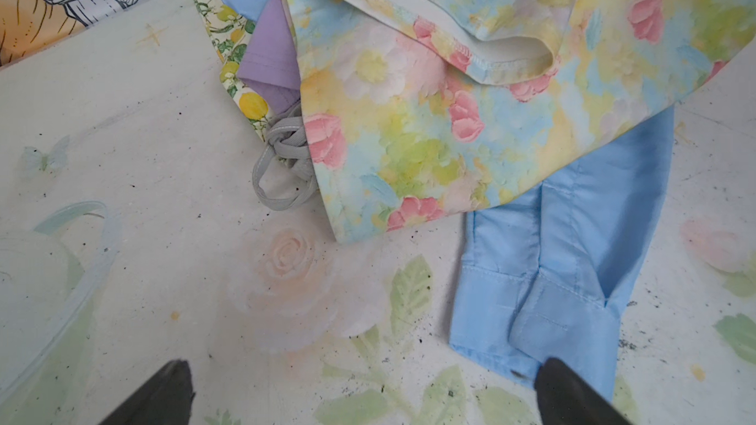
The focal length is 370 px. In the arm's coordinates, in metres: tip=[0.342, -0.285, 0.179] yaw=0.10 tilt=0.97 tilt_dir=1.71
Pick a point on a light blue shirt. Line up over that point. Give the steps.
Light blue shirt: at (564, 265)
Going straight down, the gripper lands at: (375, 389)
Offset right in the image ~ 0.129 m
Offset up in the image ~ 0.068 m
Image right, in the arm's axes = (cos(yaw), sin(yaw)) = (cos(0.10), sin(0.10)) = (0.995, 0.100)
Image up, in the arm's axes = (-sin(yaw), cos(yaw)) = (-0.100, 0.995)
Move = offset right * image right + offset up * image up = 0.129 * (0.995, 0.100) + 0.068 * (-0.100, 0.995) = (0.122, 0.081) m
Goal = tip + move = (0.342, -0.285) + (0.122, 0.081) = (0.464, -0.204) m
Distance to move = sqrt(0.122**2 + 0.081**2) = 0.146 m
Lined up before the move (within 0.02 m)? 0.146 >= 0.02, so no
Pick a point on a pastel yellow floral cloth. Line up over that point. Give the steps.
Pastel yellow floral cloth: at (479, 25)
Going straight down, the gripper lands at: (375, 389)
Offset right in the image ~ 0.078 m
Offset up in the image ~ 0.211 m
Image right, in the arm's axes = (cos(yaw), sin(yaw)) = (cos(0.10), sin(0.10)) = (0.995, 0.100)
Image up, in the arm's axes = (-sin(yaw), cos(yaw)) = (-0.100, 0.995)
Move = offset right * image right + offset up * image up = 0.078 * (0.995, 0.100) + 0.211 * (-0.100, 0.995) = (0.057, 0.218) m
Goal = tip + move = (0.342, -0.285) + (0.057, 0.218) = (0.399, -0.067) m
Distance to move = sqrt(0.057**2 + 0.218**2) = 0.225 m
Lined up before the move (within 0.02 m)? 0.225 >= 0.02, so no
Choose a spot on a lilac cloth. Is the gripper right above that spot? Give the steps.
Lilac cloth: at (270, 48)
Going straight down, the gripper lands at: (375, 389)
Offset right in the image ~ -0.076 m
Offset up in the image ~ 0.215 m
Image right, in the arm's axes = (cos(yaw), sin(yaw)) = (cos(0.10), sin(0.10)) = (0.995, 0.100)
Image up, in the arm's axes = (-sin(yaw), cos(yaw)) = (-0.100, 0.995)
Move = offset right * image right + offset up * image up = -0.076 * (0.995, 0.100) + 0.215 * (-0.100, 0.995) = (-0.097, 0.206) m
Goal = tip + move = (0.342, -0.285) + (-0.097, 0.206) = (0.245, -0.079) m
Distance to move = sqrt((-0.097)**2 + 0.206**2) = 0.228 m
Lined up (within 0.02 m)? 0.228 >= 0.02, so no
